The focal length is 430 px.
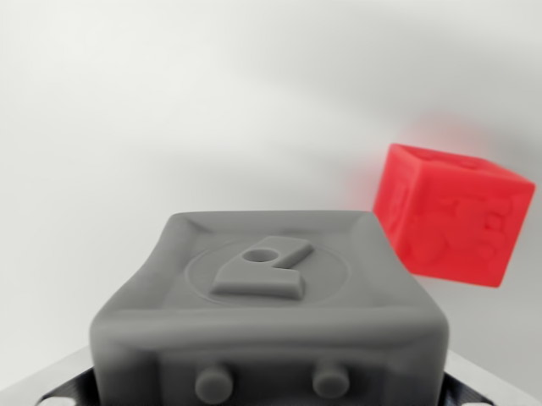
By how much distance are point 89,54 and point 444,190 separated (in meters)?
0.192

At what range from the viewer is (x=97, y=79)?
0.232 meters

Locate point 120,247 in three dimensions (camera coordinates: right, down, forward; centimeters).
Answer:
(-9.4, 2.6, 25.8)

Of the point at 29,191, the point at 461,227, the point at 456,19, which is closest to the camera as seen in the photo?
the point at 461,227

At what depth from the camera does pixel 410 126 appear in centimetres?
23.7

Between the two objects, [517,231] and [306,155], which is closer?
[517,231]

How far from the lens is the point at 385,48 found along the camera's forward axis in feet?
0.742

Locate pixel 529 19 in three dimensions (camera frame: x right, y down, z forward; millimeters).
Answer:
(129, -95, 221)

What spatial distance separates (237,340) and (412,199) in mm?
145

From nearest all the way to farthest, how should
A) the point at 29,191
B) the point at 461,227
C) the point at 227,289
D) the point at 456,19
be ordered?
the point at 227,289, the point at 461,227, the point at 456,19, the point at 29,191

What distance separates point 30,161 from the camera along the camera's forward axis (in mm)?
244

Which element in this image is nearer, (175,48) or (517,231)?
(517,231)

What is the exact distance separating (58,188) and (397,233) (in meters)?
0.190

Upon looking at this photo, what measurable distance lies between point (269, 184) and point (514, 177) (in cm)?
12.3

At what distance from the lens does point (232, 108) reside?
0.772 ft

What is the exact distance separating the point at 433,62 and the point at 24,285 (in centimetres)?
27.2

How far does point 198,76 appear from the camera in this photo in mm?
231

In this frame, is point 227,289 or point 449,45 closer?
point 227,289

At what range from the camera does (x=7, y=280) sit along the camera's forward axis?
0.869 feet

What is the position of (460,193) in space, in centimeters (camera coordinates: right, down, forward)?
(8.2, -0.5, 19.4)

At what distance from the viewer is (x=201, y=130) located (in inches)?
9.39

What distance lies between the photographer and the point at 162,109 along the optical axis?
0.773 feet
